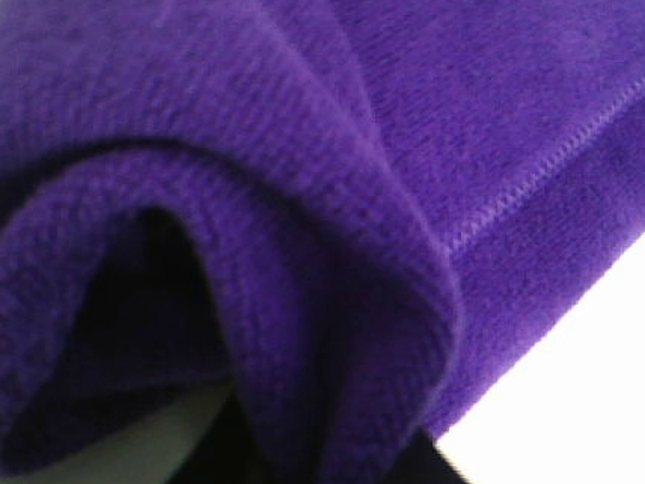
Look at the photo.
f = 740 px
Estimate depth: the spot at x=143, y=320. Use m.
About 0.102 meters from the camera.
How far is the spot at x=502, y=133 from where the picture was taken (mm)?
About 141 millimeters.
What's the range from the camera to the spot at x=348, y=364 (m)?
0.090 meters, roughly.
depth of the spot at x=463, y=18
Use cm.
Around 13.7 centimeters.
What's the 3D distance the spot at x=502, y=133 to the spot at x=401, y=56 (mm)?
approx 26 millimeters
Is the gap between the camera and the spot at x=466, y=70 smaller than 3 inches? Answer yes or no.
No
